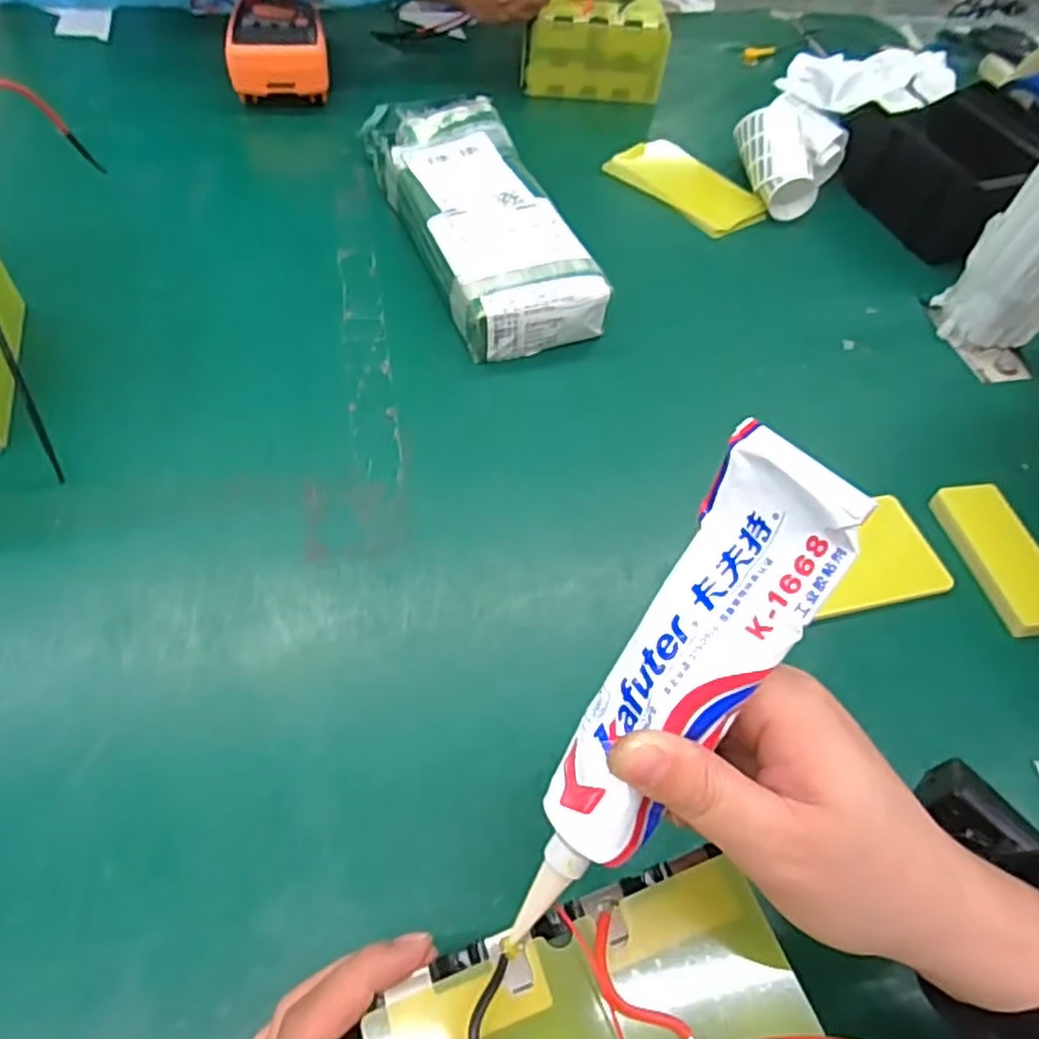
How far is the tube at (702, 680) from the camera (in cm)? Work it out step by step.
Edge pixels: (781, 436), (506, 951)
Physical size ≈ 17.1 cm
Size in pixels = √((781 − 506)² + (951 − 436)²) = 584 px
Focal length ≈ 720 px
Distance from the camera = focal length × physical size ÷ size in pixels = 720 × 17.1 ÷ 584 = 21.1 cm
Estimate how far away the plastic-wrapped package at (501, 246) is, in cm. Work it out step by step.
Edge pixels: (423, 102), (555, 349)
Physical size ≈ 21.9 cm
Size in pixels = √((555 − 423)² + (349 − 102)²) = 280 px
Distance from the camera = focal length × physical size ÷ size in pixels = 720 × 21.9 ÷ 280 = 56.3 cm
